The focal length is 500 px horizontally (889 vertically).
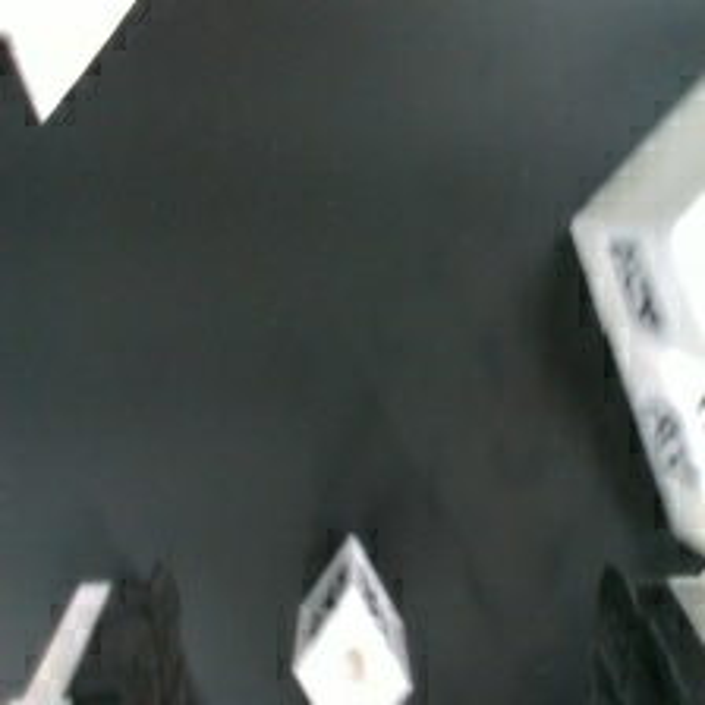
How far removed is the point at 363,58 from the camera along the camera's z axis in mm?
206

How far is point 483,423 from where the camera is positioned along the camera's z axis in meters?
0.217

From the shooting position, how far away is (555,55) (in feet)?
0.672

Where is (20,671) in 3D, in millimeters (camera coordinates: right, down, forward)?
(-156, 84, 229)

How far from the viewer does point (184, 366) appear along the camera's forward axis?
0.711 ft

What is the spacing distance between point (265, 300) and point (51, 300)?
92mm

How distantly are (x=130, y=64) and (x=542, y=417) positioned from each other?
7.62 inches

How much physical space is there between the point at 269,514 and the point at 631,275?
15.4 centimetres

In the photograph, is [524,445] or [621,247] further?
[524,445]

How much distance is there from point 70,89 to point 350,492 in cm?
15.2

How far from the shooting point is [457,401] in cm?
21.7

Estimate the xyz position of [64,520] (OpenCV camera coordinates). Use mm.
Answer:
(-131, 44, 223)

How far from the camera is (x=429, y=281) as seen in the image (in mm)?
213

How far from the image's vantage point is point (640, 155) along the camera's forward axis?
20.6cm

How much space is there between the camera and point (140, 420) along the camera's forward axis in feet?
0.717

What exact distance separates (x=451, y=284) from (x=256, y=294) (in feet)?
0.275

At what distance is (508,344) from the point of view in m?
0.214

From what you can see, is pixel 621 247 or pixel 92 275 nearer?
pixel 621 247

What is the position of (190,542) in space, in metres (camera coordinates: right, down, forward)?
(-0.075, 0.049, 0.223)

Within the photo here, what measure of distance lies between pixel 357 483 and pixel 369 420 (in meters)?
0.017
